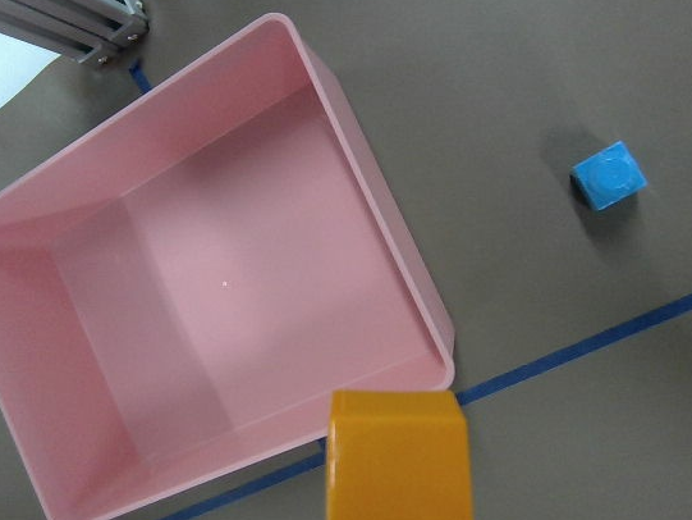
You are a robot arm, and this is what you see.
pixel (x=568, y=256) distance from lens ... 41cm
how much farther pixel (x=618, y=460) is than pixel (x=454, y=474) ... 28cm
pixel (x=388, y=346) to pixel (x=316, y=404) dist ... 7cm
